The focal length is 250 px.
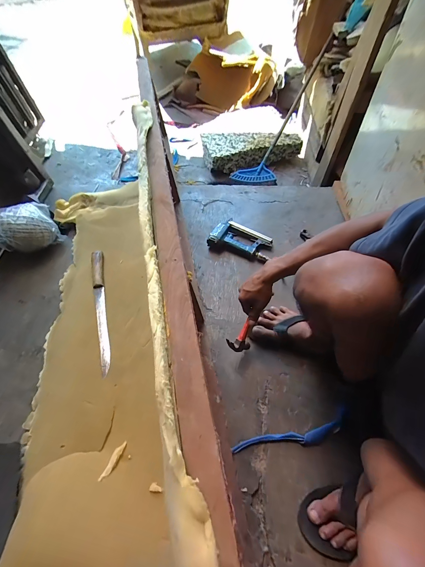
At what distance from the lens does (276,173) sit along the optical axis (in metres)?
1.222

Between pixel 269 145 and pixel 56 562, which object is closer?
pixel 56 562

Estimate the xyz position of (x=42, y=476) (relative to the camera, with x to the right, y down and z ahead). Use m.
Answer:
(-0.367, 0.415, 0.533)

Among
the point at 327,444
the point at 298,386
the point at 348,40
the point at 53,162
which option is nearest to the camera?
the point at 327,444

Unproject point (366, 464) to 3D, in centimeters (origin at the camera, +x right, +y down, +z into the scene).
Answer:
(23.1, 27.0, 37.0)

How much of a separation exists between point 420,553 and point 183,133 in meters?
1.703

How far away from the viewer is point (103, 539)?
44.8 centimetres

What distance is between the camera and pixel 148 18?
1396 mm

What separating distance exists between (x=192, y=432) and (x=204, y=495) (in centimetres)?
6.6

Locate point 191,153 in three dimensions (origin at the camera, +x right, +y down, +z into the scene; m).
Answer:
(-0.124, -0.753, 1.435)

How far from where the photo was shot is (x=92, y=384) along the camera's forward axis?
0.652 metres

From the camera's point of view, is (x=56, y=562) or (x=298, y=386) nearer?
(x=56, y=562)

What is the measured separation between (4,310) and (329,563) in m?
1.047

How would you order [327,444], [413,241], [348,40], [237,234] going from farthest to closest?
[348,40] > [237,234] > [327,444] > [413,241]

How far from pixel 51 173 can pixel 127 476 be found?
1478 millimetres

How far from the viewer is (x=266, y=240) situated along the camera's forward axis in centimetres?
86.8

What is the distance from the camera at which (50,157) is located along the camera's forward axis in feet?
4.635

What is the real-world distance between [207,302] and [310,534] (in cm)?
56.2

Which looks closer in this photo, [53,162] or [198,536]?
[198,536]

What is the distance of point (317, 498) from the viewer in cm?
51.2

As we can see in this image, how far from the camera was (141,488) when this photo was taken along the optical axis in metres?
0.499

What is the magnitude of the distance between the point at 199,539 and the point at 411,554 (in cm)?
19.7

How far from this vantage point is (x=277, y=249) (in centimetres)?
85.6
